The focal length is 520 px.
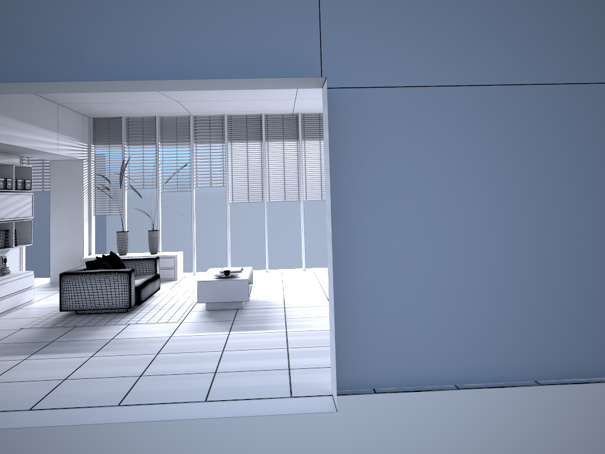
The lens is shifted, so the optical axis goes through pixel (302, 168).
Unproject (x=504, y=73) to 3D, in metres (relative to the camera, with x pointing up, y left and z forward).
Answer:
(0.73, -1.54, 3.98)

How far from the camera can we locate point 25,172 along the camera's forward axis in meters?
8.25

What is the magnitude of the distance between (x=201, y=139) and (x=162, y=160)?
2.76 feet

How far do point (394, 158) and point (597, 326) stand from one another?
1976 millimetres

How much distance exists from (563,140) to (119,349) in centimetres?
437

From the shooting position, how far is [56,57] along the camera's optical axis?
3818 millimetres

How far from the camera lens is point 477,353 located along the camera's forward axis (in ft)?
12.6

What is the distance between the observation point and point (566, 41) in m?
4.02

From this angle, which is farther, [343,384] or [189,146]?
[189,146]

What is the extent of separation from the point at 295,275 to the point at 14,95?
17.5 feet

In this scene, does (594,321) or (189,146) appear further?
(189,146)

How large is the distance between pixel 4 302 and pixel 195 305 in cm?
246

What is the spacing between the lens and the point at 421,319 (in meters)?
3.85

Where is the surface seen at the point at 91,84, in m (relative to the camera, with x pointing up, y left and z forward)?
(0.58, 1.44, 3.55)

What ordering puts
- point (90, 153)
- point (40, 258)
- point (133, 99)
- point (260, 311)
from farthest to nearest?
point (40, 258) → point (90, 153) → point (133, 99) → point (260, 311)

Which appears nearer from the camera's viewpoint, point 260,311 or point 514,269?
point 514,269

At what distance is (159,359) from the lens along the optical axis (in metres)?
4.65

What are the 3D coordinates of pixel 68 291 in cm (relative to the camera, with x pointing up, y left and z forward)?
(-154, 293, 652)

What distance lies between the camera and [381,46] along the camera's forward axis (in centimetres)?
395

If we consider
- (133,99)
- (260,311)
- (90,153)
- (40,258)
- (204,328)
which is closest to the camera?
(204,328)

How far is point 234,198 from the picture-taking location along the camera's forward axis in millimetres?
10086

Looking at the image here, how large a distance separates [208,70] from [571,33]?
2.80m

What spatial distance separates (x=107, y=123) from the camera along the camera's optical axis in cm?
1003
